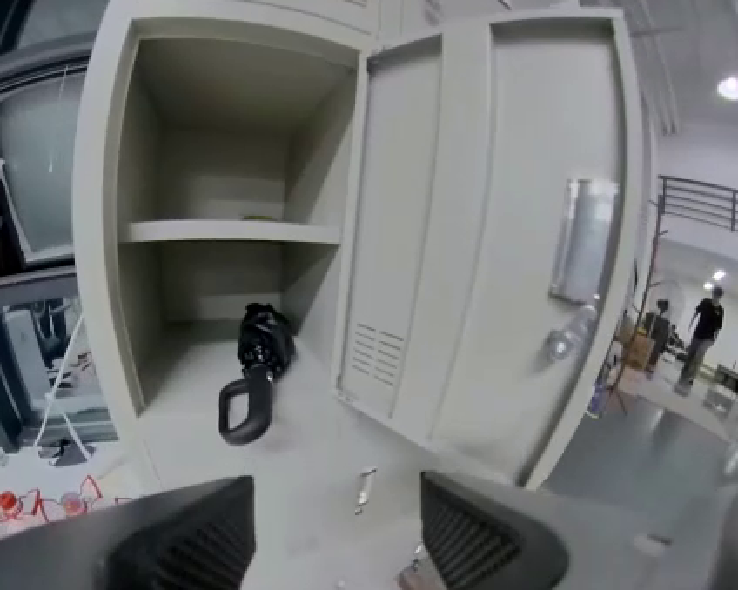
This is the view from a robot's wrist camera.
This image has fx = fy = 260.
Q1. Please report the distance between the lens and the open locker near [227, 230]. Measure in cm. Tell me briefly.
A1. The open locker near [227, 230] sits about 27.8 cm away.

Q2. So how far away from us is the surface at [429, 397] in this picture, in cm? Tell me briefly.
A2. The camera is 24.1 cm from the surface at [429, 397].

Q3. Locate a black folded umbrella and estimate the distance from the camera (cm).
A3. [258, 364], 30.2 cm

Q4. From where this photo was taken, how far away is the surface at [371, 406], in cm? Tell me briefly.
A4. Estimated at 29.0 cm.

